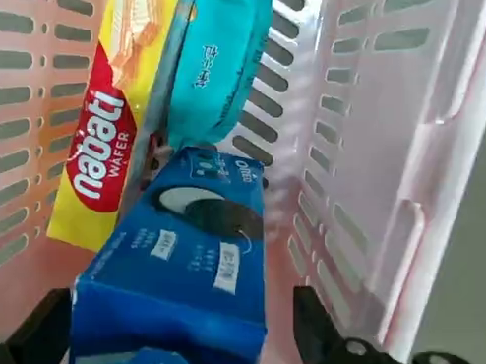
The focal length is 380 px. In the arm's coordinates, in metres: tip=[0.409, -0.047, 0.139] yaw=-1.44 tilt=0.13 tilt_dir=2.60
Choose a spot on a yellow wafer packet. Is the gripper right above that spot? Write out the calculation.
Yellow wafer packet: pixel (122, 106)
Spot straight below the gripper: (186, 290)
Offset right in the picture ~ -0.034 m
Offset up in the picture ~ 0.072 m
Picture right, in the arm's axes = (cos(yaw), sin(yaw)) = (cos(-1.44), sin(-1.44)) = (0.130, -0.991)
Picture up, in the arm's axes = (-sin(yaw), cos(yaw)) = (0.991, 0.130)
Move = offset right * picture right + offset up * picture up = -0.034 * (0.130, -0.991) + 0.072 * (0.991, 0.130) = (0.067, 0.043) m
Goal = tip + move = (0.409, -0.047) + (0.067, 0.043) = (0.476, -0.004) m
Length of the move = sqrt(0.067**2 + 0.043**2) = 0.080 m
Lined up (within 0.02 m)? 0.080 >= 0.02, so no
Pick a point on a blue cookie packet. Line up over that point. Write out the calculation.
Blue cookie packet: pixel (177, 293)
Spot straight below the gripper: (186, 290)
Offset right in the picture ~ 0.003 m
Offset up in the picture ~ 0.021 m
Picture right, in the arm's axes = (cos(yaw), sin(yaw)) = (cos(-1.44), sin(-1.44)) = (0.130, -0.991)
Picture up, in the arm's axes = (-sin(yaw), cos(yaw)) = (0.991, 0.130)
Move = offset right * picture right + offset up * picture up = 0.003 * (0.130, -0.991) + 0.021 * (0.991, 0.130) = (0.021, 0.000) m
Goal = tip + move = (0.409, -0.047) + (0.021, 0.000) = (0.430, -0.047) m
Length of the move = sqrt(0.021**2 + 0.000**2) = 0.021 m
Lined up already (within 0.02 m)? 0.021 >= 0.02, so no
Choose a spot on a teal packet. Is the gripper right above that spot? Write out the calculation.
Teal packet: pixel (220, 56)
Spot straight below the gripper: (186, 290)
Offset right in the picture ~ 0.012 m
Offset up in the picture ~ 0.096 m
Picture right, in the arm's axes = (cos(yaw), sin(yaw)) = (cos(-1.44), sin(-1.44)) = (0.130, -0.991)
Picture up, in the arm's axes = (-sin(yaw), cos(yaw)) = (0.991, 0.130)
Move = offset right * picture right + offset up * picture up = 0.012 * (0.130, -0.991) + 0.096 * (0.991, 0.130) = (0.097, 0.001) m
Goal = tip + move = (0.409, -0.047) + (0.097, 0.001) = (0.506, -0.046) m
Length of the move = sqrt(0.097**2 + 0.001**2) = 0.097 m
Lined up (within 0.02 m)? 0.097 >= 0.02, so no
